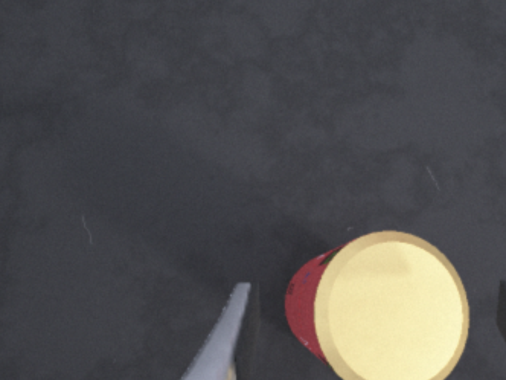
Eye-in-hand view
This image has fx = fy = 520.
Aligning the fingers with point column 329, row 362, as seen in the wrist camera, takes a vertical move of 3 centimeters down.
The forward distance from the fingertips along the gripper's axis to point column 329, row 362 is 1 centimeter.
Aiming the end effector at the can requires, in the camera image, a move down.
